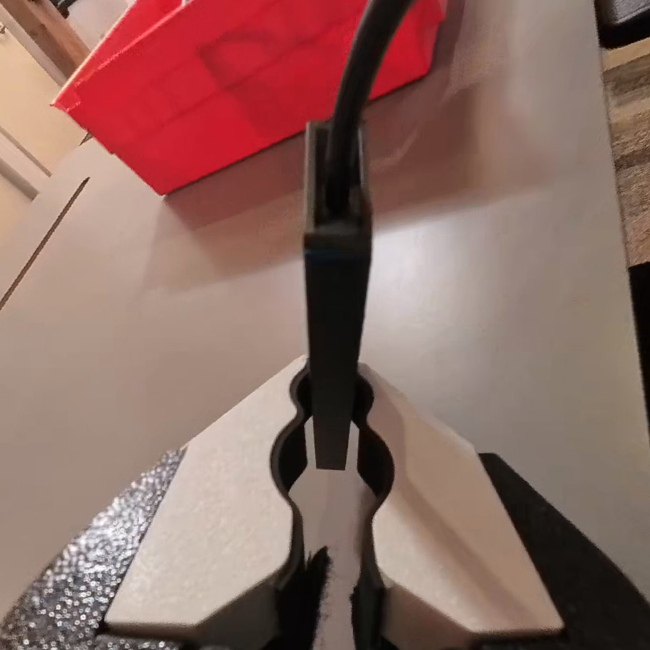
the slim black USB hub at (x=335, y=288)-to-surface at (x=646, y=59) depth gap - 51.8 inches
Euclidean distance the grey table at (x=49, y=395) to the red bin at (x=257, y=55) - 10.9 inches
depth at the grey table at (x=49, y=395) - 13.5 inches
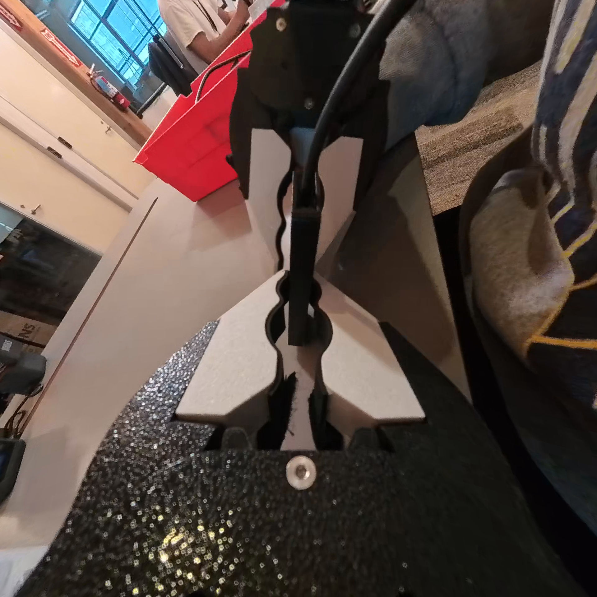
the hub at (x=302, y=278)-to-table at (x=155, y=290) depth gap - 9.9 inches
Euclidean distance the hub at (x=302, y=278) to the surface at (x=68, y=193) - 189.0 inches
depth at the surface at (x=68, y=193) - 135.3 inches
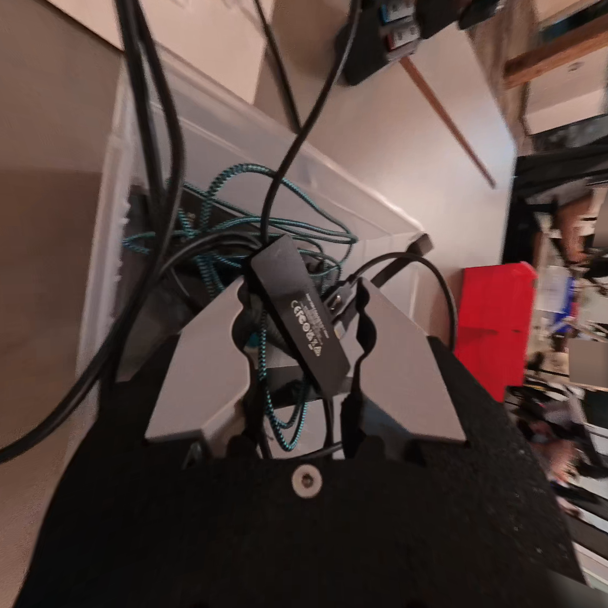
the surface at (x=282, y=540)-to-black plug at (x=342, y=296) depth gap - 5.4 inches
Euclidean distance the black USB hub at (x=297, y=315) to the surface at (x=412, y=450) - 3.7 inches
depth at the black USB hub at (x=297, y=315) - 5.7 inches
